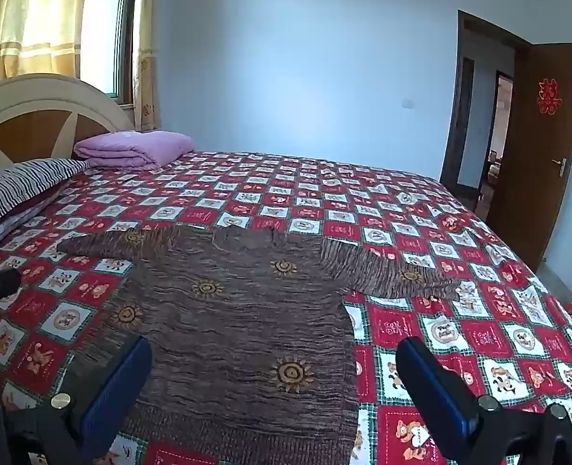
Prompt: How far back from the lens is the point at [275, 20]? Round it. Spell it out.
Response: six feet

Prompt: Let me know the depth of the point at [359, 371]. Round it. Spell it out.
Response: one foot

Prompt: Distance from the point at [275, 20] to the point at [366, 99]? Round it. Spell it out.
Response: three feet

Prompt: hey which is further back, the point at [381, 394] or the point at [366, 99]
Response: the point at [366, 99]

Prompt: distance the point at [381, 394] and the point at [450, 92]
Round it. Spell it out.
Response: nine feet

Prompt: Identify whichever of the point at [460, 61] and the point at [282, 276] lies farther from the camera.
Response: the point at [460, 61]

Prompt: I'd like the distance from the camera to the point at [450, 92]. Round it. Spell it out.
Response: seven feet

